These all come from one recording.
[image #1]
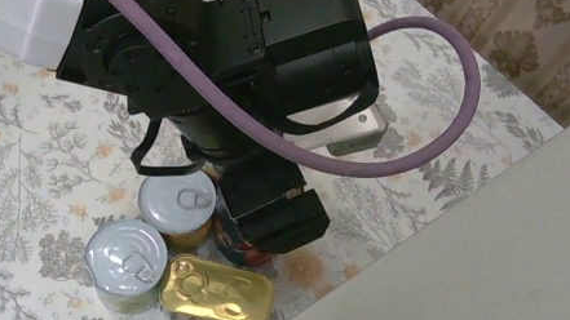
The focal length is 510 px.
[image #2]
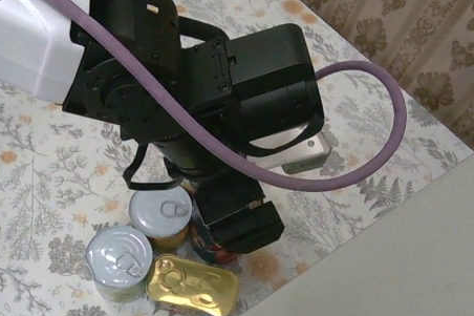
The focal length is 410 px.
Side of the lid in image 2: left.
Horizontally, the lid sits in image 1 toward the left.
